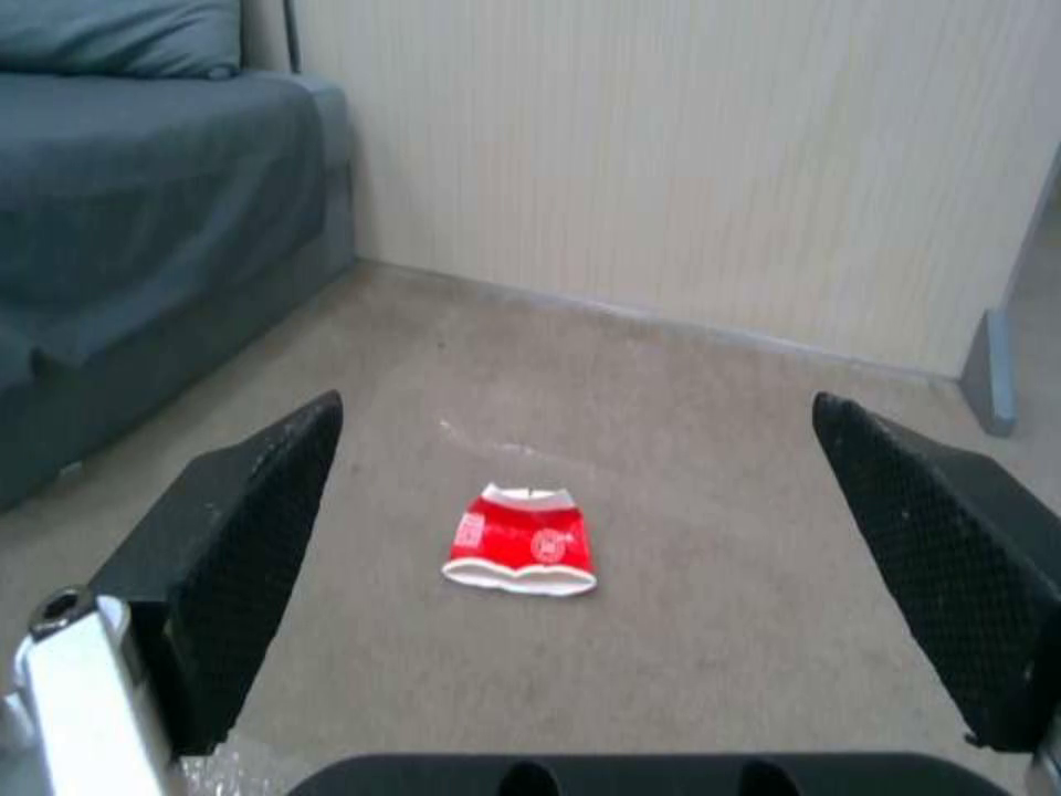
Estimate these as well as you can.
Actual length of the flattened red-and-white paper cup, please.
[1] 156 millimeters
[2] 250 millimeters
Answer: 1
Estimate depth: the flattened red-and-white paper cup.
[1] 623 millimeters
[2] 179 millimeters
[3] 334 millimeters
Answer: 1
